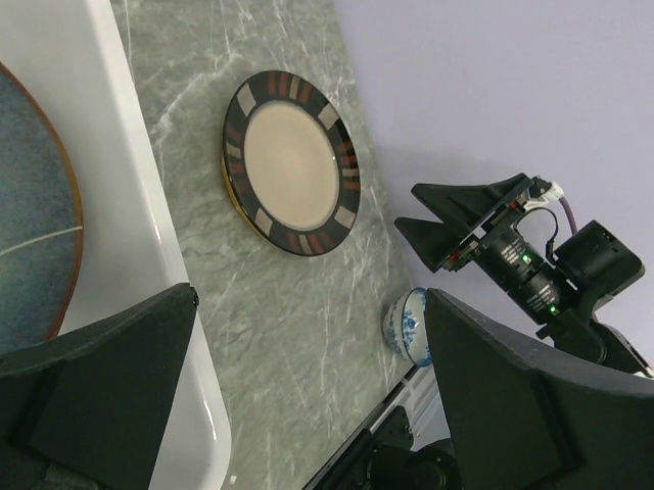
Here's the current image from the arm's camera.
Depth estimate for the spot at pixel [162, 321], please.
Roughly 120 millimetres from the viewpoint.
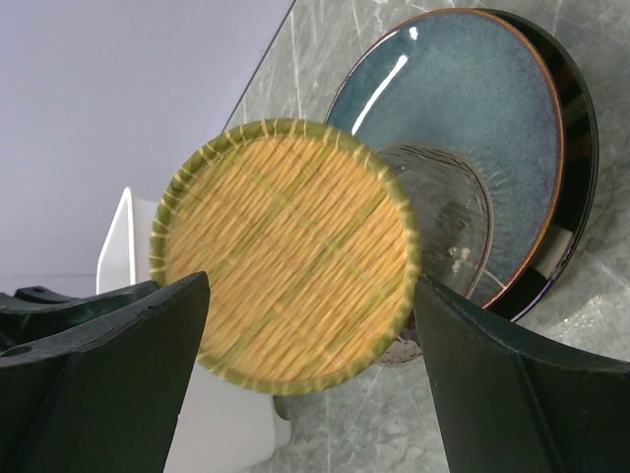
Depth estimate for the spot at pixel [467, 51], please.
Roughly 232 millimetres from the viewpoint.
